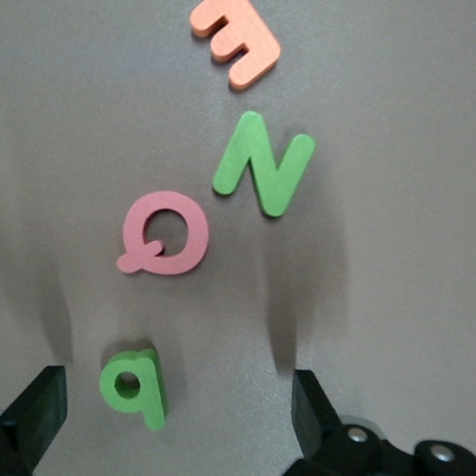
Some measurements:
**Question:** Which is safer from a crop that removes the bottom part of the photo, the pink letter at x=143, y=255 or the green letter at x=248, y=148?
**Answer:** the green letter

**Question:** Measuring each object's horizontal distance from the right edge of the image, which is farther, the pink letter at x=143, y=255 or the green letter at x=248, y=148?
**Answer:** the pink letter

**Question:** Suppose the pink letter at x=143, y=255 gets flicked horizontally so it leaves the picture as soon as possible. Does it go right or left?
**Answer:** left

